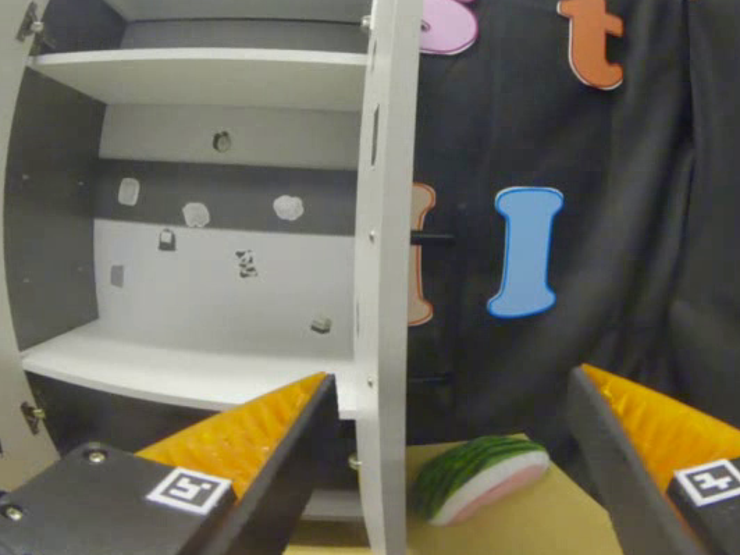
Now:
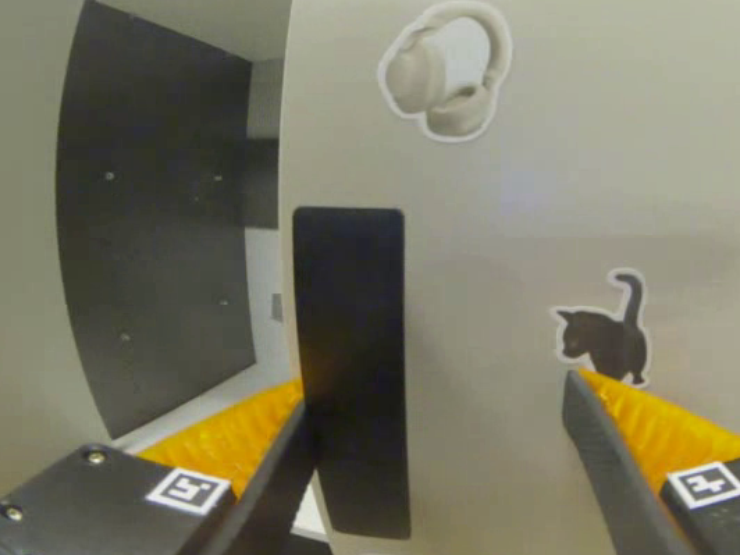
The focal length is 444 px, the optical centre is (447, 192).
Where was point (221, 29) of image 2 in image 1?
[92, 87]
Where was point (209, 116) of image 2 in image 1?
[77, 141]
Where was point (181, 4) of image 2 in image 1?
[74, 75]
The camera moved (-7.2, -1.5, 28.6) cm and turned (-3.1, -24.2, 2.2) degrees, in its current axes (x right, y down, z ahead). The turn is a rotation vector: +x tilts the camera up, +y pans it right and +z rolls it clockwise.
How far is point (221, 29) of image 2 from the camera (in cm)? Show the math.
Match in image 1: (92, 87)
Lens distortion: too large to triangulate
Depth ≈ 34.8 cm
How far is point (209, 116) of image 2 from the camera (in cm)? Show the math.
Match in image 1: (77, 141)
Lens distortion: too large to triangulate
Depth ≈ 40.4 cm
